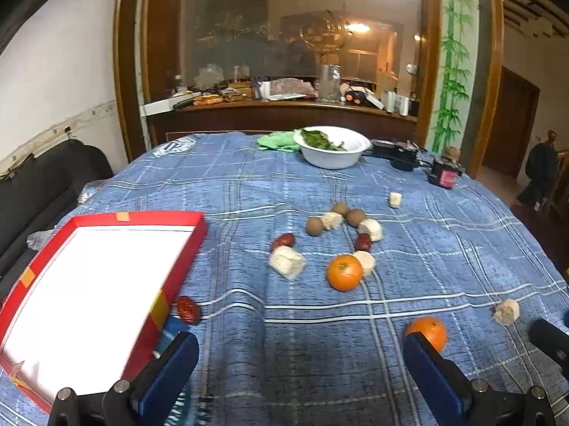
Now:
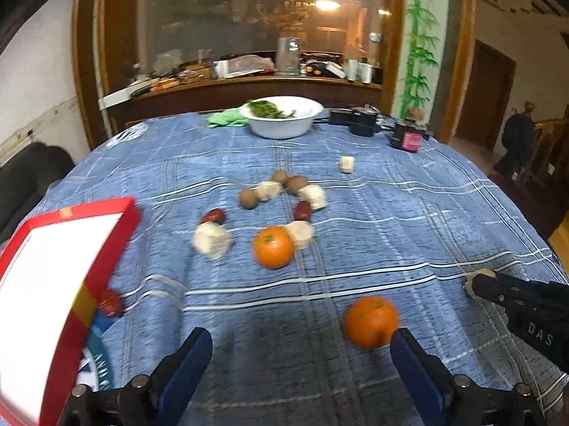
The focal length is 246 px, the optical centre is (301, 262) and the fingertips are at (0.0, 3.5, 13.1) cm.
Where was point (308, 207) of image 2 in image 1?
[369, 239]
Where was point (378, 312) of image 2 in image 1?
[433, 330]
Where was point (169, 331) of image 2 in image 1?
[257, 340]
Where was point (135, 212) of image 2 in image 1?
[204, 227]
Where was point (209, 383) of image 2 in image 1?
[293, 385]
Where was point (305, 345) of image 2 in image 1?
[372, 355]
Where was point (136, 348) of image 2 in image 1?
[223, 353]
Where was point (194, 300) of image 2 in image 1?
[274, 314]
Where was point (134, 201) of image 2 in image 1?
[203, 217]
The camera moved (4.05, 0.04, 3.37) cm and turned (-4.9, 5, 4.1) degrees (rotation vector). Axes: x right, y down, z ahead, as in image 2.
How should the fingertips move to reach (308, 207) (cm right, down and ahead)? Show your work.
Match in image 1: (369, 239)
Lens distortion: small
Corrected for the turn = (369, 239) rotated by (4.9, -5, -4.1) degrees = (345, 214)
Shift in x = 345 - 308 = 37 px
Pixels from centre = 345 - 301 = 44 px
Depth = (focal length * move right - pixels from centre * move ahead) / shift = (246 * 4.05 - 44 * 3.37) / 37 = (996.3 - 148.28) / 37 = 848.02 / 37 = 22.9 cm
Right of the camera = (x - centre x) * depth / focal length = (308 - 301) * 22.9 / 246 = 0.7 cm
Down from the camera = (y - centre y) * depth / focal length = (207 - 262) * 22.9 / 246 = -5.1 cm
Offset = (right, down, depth) - fingertips = (0.7, -5.1, 22.9) - (0.0, 3.5, 13.1) = (0.7, -8.6, 9.8) cm
Between the fingers? no
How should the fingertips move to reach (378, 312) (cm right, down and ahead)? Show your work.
Match in image 1: (433, 330)
Lens distortion: too large to triangulate
Estimated depth ~ 13.4 cm
Right of the camera ~ 4.4 cm
Down from the camera ~ 2.9 cm
Offset = (right, down, depth) - fingertips = (4.4, 2.9, 13.4) - (0.0, 3.5, 13.1) = (4.4, -0.6, 0.3) cm
Between the fingers? maybe
